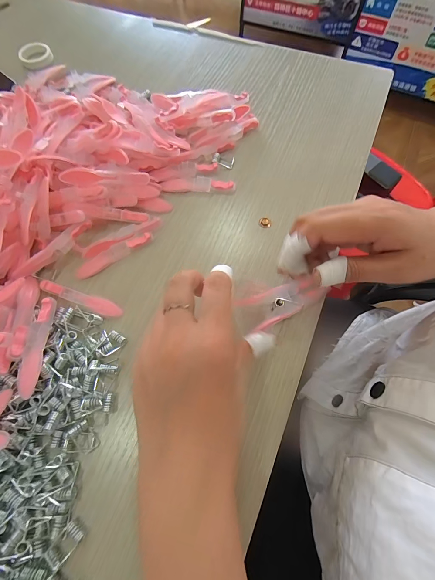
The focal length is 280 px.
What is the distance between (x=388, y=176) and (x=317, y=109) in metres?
0.339

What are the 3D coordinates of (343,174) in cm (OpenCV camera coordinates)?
(13.3, -12.1, 28.8)

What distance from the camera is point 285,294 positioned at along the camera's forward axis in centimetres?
22.1

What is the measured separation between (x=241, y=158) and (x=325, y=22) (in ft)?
5.177

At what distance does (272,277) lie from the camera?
25.1 cm

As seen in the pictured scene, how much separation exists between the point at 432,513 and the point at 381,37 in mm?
1600

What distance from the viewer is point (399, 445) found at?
0.564 ft

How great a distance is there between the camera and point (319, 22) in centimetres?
131.7

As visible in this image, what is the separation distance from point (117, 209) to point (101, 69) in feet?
1.098

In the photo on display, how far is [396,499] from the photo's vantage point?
0.492 ft

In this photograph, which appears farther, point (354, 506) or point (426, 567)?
point (354, 506)

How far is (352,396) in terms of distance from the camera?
11.09 inches

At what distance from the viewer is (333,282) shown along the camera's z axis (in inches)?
7.82

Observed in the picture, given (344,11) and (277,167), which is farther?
(344,11)

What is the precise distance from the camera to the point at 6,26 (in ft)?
1.443

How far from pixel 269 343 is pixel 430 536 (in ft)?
0.425

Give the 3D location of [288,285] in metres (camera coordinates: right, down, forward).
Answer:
(0.059, -0.003, 0.224)

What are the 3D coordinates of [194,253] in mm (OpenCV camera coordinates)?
(-22, -35, 268)

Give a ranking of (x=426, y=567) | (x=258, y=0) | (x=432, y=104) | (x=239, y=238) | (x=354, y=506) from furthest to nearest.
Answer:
(x=258, y=0), (x=432, y=104), (x=239, y=238), (x=354, y=506), (x=426, y=567)

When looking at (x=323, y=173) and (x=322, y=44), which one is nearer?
(x=323, y=173)

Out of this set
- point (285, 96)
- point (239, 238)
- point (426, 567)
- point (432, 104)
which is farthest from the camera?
point (432, 104)

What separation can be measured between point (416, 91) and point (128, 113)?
4.751 feet

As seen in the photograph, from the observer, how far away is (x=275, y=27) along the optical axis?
1403 millimetres
